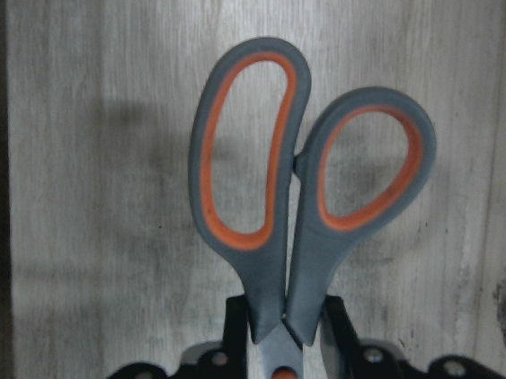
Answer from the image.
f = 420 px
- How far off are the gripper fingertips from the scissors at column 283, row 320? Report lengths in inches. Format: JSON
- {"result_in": 0.5}
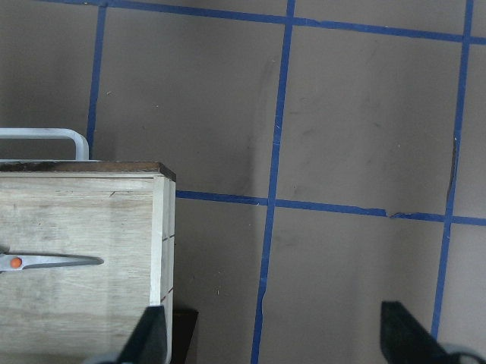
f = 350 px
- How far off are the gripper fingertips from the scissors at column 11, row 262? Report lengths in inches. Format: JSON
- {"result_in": 11.8}
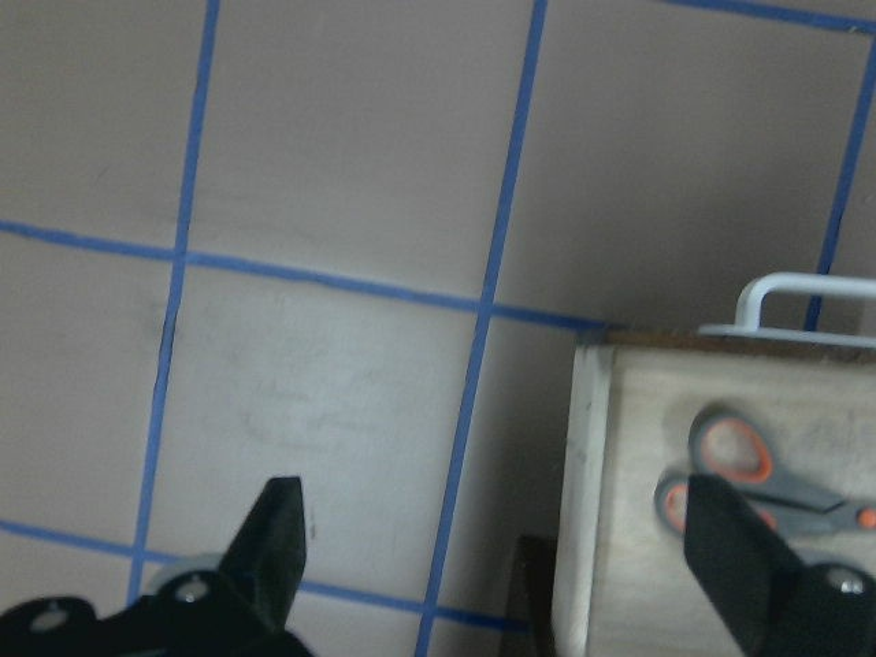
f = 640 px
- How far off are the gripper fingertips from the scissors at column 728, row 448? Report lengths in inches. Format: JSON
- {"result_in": 10.2}
